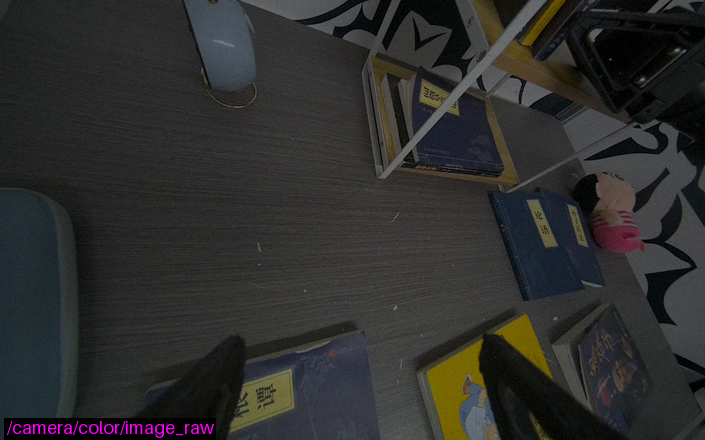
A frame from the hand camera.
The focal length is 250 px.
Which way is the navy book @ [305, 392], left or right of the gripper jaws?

left

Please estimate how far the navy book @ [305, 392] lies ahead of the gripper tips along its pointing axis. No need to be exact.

73 mm

